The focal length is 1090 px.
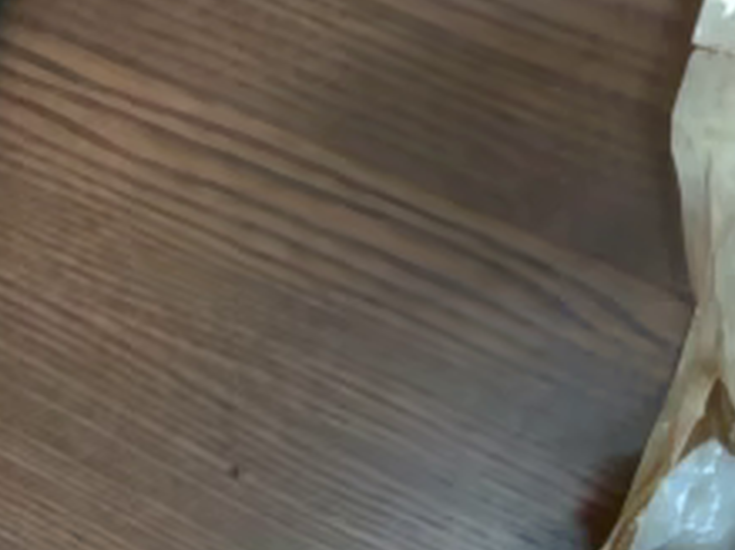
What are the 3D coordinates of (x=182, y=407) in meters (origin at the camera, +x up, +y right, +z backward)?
(-0.037, -0.050, -0.320)

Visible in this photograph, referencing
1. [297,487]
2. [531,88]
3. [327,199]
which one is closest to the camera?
[531,88]

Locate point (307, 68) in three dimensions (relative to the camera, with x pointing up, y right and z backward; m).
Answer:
(0.053, -0.014, -0.286)

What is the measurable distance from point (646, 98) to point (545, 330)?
64 mm

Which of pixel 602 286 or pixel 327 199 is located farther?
pixel 327 199

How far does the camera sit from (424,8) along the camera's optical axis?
27.2cm

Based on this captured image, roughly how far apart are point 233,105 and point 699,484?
0.504 feet

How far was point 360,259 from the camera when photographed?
291 mm

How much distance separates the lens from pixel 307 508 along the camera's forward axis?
12.30 inches

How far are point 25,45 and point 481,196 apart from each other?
0.436 ft

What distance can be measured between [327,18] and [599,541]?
15.3cm

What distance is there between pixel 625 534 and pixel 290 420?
0.332ft

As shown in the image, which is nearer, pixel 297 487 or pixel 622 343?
pixel 622 343

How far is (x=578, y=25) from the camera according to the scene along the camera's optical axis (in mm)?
259

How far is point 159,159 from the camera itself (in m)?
0.307

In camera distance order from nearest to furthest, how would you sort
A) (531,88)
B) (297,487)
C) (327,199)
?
(531,88) → (327,199) → (297,487)

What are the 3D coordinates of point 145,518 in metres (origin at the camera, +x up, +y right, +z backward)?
(-0.071, -0.062, -0.333)

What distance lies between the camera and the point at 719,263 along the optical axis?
0.225 m

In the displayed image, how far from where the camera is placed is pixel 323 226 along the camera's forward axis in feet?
0.963

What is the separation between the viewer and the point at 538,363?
279mm

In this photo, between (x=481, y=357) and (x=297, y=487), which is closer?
(x=481, y=357)

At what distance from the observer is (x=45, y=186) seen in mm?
321
